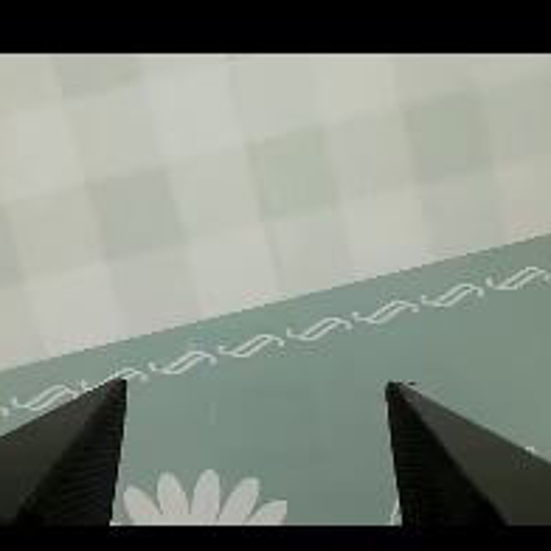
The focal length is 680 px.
the depth at the spot at pixel 487,305? (in inches) Just the number.
13.6
What's the spatial distance between the spot at pixel 248,113 and the spot at pixel 487,305? (in inches) Just the number.
6.0
How far apart are the spot at pixel 99,147 and the spot at pixel 251,153 in real space, point to point? (in inches) Just the number.
2.8
